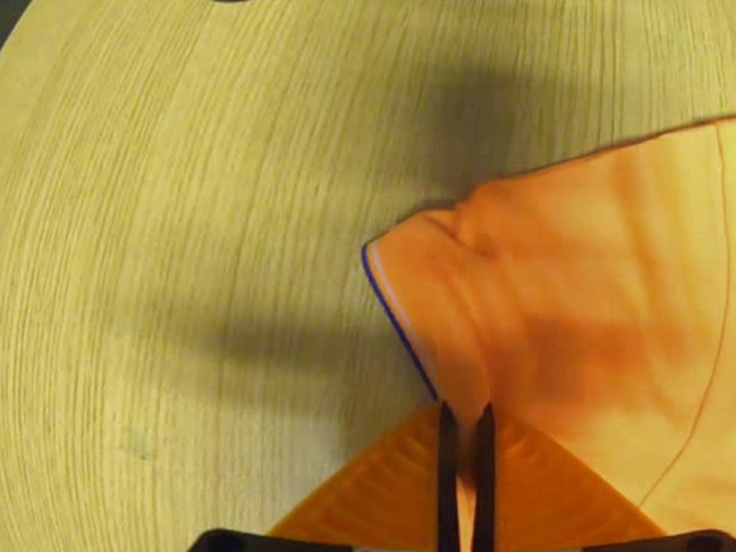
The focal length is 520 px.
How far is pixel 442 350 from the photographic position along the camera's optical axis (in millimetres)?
149

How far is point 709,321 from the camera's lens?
0.459 ft

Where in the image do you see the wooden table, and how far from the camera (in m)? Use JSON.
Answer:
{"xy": [162, 260], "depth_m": 0.174}

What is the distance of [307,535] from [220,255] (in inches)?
4.32

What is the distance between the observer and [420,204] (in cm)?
16.1

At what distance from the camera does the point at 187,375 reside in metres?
0.170

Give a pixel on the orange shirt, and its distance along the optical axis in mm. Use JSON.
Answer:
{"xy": [717, 323], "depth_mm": 139}

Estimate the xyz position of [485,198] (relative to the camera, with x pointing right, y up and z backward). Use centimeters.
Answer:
(3.7, 2.8, -15.5)

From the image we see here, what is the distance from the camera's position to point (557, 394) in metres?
0.146

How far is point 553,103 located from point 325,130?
0.081 m

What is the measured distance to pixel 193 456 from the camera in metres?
0.168

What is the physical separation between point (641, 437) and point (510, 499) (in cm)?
6.8

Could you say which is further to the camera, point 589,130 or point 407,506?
point 589,130

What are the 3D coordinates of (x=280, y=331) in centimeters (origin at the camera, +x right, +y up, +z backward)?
(-2.9, -2.1, -16.5)

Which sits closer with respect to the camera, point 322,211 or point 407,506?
point 407,506

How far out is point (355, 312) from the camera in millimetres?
162

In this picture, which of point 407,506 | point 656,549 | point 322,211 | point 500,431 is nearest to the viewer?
point 656,549

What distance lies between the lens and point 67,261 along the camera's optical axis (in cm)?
18.4

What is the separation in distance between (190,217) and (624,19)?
0.186 meters
